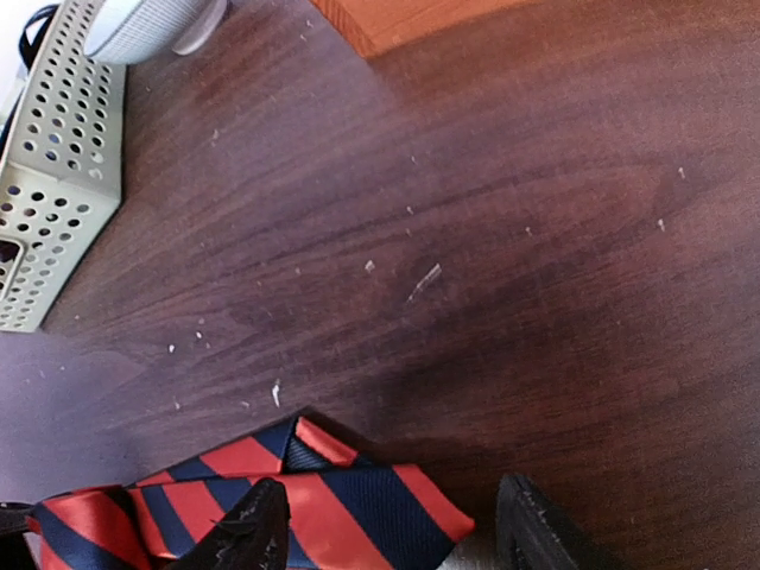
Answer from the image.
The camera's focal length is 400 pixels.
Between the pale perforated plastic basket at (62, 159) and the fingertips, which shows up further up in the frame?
The pale perforated plastic basket at (62, 159).
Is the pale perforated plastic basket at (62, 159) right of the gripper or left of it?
Left.
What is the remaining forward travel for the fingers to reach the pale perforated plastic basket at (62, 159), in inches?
4.7 in.
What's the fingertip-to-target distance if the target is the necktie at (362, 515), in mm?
13 mm.
